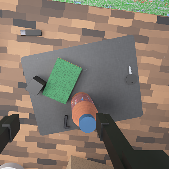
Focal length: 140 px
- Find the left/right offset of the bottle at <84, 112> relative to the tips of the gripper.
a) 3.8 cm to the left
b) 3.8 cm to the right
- b
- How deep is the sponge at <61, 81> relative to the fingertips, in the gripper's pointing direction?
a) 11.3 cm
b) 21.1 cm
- b
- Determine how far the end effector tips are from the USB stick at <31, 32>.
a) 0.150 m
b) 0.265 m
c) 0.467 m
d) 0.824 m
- b
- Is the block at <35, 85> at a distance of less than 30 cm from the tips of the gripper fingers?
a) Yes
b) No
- a
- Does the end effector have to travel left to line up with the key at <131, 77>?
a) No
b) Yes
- a
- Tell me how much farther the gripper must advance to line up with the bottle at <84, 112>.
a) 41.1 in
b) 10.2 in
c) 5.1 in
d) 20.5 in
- c
